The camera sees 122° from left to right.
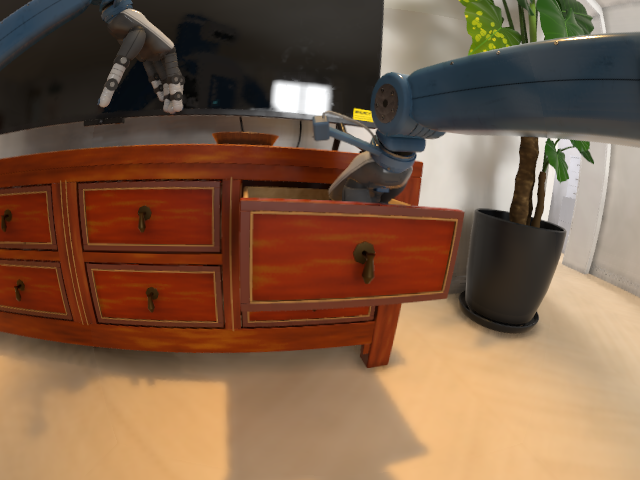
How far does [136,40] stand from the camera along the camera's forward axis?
0.384 m

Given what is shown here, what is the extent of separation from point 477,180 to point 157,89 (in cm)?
122.1

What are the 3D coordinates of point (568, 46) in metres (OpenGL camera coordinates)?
(0.163, 0.127, -0.118)

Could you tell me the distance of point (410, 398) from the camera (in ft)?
2.133

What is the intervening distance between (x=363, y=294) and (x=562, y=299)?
1519mm

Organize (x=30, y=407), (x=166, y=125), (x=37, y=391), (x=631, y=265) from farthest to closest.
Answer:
(x=631, y=265) → (x=166, y=125) → (x=37, y=391) → (x=30, y=407)

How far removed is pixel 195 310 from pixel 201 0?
30.25 inches

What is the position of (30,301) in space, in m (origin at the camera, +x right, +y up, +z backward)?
(-0.728, -0.155, -0.492)

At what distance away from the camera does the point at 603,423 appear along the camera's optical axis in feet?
1.428

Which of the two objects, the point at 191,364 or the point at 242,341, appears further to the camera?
the point at 191,364

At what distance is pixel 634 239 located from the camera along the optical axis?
4.216 ft

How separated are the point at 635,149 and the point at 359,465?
8.364 feet

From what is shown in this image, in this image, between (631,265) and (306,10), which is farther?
(631,265)

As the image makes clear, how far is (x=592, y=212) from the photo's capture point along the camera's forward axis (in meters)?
1.587

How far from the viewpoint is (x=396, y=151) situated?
1.152 ft

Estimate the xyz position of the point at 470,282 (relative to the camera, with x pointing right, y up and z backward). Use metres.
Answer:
(0.585, -0.165, -1.058)

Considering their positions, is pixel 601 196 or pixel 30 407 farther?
pixel 601 196

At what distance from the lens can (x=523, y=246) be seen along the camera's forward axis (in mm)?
839

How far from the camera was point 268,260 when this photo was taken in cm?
36.3

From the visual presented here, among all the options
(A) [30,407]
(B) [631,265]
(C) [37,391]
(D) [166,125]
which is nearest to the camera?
(A) [30,407]

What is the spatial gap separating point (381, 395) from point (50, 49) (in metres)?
1.290

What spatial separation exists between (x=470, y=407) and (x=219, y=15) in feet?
3.829

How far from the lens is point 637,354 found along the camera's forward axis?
67.1 centimetres
